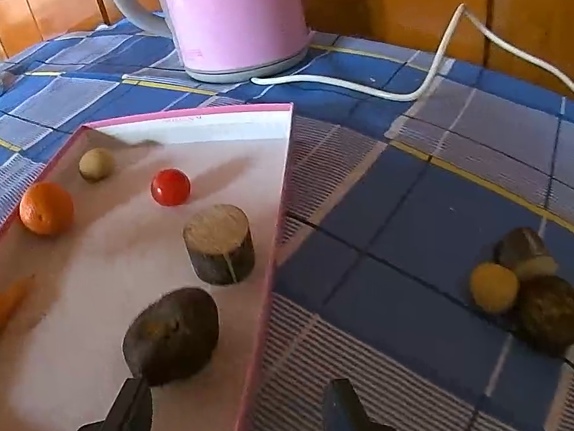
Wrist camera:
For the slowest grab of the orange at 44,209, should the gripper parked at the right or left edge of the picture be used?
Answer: Right
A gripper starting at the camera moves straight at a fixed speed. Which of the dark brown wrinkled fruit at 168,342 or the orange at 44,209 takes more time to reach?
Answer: The orange
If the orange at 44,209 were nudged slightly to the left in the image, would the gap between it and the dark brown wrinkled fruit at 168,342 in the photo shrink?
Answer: No
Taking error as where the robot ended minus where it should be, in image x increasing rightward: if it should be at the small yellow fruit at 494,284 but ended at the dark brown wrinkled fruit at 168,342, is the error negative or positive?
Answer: Negative
